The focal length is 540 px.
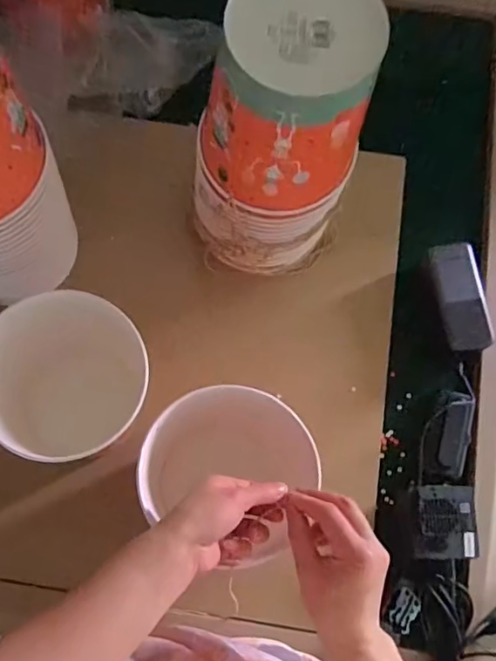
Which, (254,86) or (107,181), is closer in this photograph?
(254,86)

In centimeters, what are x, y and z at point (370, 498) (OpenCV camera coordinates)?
(13.5, 18.9, 59.7)

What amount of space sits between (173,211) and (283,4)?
15.13 inches

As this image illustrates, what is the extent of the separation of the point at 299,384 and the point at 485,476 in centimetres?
23.3

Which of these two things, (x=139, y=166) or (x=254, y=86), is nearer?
(x=254, y=86)

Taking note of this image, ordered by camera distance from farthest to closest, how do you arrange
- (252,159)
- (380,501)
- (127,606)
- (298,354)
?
(298,354) → (380,501) → (252,159) → (127,606)

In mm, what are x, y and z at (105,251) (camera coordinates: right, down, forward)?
(-216, -116, 820)

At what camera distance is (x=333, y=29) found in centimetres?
48.5

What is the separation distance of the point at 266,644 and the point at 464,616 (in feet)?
0.70

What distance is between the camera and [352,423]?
63.3 centimetres

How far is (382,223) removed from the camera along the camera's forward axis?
2.336 ft

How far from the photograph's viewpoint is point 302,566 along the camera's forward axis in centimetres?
41.0

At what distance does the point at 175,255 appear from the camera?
0.85m

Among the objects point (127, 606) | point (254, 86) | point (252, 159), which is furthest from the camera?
point (252, 159)

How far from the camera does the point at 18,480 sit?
0.58 meters

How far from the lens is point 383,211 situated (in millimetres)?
718

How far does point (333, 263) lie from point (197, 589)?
1.382 ft

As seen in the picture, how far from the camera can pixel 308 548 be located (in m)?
0.41

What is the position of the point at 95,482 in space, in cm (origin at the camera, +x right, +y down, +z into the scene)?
(-17.7, 17.6, 58.9)

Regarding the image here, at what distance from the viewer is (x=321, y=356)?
0.67 meters

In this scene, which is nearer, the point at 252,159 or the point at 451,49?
the point at 252,159

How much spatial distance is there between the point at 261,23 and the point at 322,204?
0.18m

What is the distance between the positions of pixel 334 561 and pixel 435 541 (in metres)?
0.22
